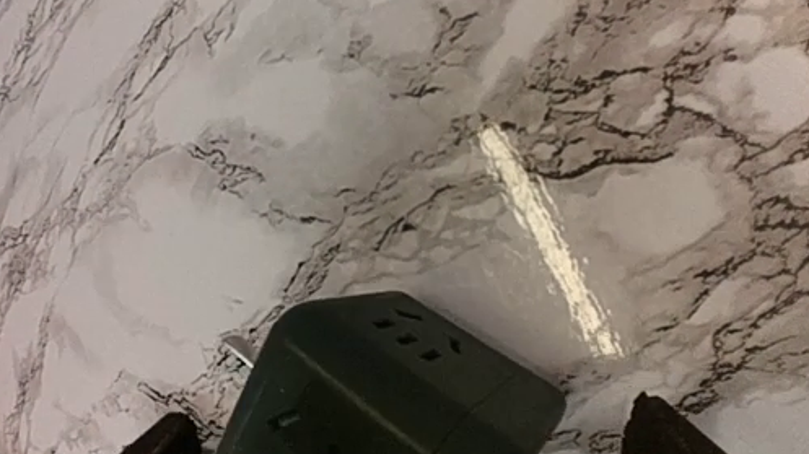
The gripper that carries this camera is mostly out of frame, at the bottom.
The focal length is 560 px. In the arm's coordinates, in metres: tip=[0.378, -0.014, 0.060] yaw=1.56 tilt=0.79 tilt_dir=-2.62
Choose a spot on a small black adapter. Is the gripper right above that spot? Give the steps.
Small black adapter: pixel (380, 435)
Where the gripper would land: (408, 445)
Offset right in the picture ~ -0.003 m
Offset up in the picture ~ 0.002 m
Picture right, in the arm's axes = (cos(yaw), sin(yaw)) = (cos(1.56), sin(1.56)) = (0.011, 1.000)
Picture up, in the arm's axes = (-sin(yaw), cos(yaw)) = (-1.000, 0.011)
Move = offset right * picture right + offset up * picture up = -0.003 * (0.011, 1.000) + 0.002 * (-1.000, 0.011) = (-0.002, -0.003) m
Target = tip + move = (0.378, -0.014) + (-0.002, -0.003) = (0.376, -0.017) m
Distance to move = sqrt((-0.002)**2 + (-0.003)**2) = 0.004 m
Lined up (within 0.02 m)? 0.004 < 0.02, so yes
